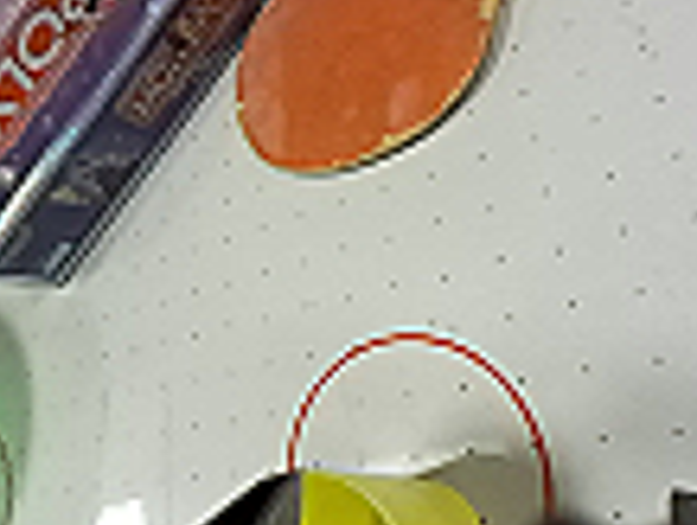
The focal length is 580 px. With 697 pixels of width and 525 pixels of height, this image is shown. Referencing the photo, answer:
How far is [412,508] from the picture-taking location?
187mm

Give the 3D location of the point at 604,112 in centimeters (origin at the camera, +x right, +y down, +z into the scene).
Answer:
(10.9, -6.4, 23.7)

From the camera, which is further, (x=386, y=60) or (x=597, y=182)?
(x=386, y=60)

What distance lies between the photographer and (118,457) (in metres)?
0.349

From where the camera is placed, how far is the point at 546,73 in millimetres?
255

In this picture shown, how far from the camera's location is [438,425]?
24.6 centimetres

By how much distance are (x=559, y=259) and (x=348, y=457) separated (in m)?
0.130

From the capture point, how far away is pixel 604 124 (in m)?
0.235

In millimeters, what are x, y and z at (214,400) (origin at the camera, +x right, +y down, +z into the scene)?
(-71, 74, 319)

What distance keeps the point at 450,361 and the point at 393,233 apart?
69 mm

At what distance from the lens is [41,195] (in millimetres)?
355

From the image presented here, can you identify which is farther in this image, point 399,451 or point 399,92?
point 399,92

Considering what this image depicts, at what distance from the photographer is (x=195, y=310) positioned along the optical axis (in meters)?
0.344

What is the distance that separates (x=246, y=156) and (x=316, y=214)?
0.071 metres

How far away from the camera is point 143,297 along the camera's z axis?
371 millimetres

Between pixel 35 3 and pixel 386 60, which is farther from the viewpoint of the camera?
pixel 35 3

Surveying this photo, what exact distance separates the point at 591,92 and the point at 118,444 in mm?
319

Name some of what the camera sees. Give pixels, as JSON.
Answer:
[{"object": "red ring", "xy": [418, 412]}]
